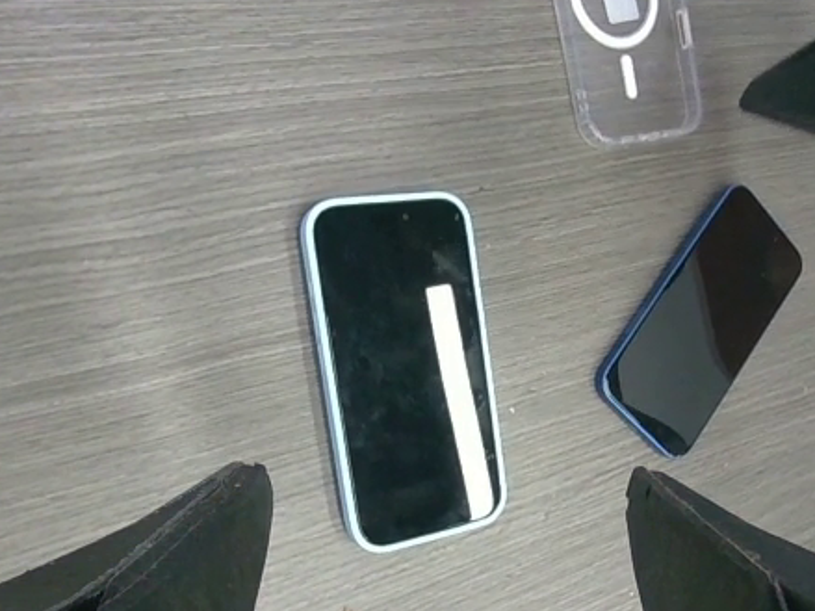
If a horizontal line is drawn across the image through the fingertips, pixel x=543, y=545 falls below it.
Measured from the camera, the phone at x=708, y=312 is 39.1 cm away.
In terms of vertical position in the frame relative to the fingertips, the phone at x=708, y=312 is further up.
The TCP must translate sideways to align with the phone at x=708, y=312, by 13.6 cm right.
